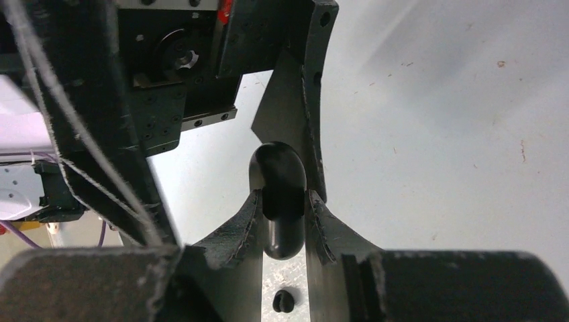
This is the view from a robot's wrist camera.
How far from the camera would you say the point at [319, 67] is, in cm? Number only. 16.9
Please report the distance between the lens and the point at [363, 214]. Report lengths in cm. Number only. 24.9
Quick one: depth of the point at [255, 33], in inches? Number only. 5.9
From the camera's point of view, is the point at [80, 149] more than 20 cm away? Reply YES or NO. NO
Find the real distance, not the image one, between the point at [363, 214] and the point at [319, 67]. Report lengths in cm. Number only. 13.7
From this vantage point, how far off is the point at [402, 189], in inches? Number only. 8.9
